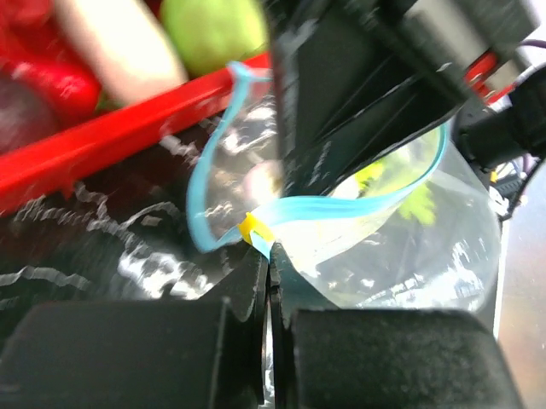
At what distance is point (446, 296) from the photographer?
356 mm

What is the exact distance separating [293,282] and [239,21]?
207 mm

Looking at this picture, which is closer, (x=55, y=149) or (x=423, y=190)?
(x=55, y=149)

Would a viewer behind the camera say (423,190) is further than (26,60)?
Yes

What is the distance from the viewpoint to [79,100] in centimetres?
22.4

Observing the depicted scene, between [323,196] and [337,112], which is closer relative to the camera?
[337,112]

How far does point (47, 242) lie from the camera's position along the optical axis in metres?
0.22

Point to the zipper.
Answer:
(341, 207)

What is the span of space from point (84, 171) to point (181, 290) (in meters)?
0.11

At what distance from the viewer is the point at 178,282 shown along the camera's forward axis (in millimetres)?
243

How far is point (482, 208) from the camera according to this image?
40.9 cm

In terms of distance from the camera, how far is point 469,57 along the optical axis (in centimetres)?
9.4

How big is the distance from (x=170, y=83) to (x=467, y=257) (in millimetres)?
364

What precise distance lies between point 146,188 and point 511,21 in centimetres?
23.4

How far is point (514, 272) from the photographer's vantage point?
407mm

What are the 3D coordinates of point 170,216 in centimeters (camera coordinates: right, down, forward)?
(-8.0, 0.7, 25.5)

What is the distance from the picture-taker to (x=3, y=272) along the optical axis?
0.20m

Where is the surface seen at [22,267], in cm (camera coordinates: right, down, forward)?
(-15.8, 3.8, 20.7)
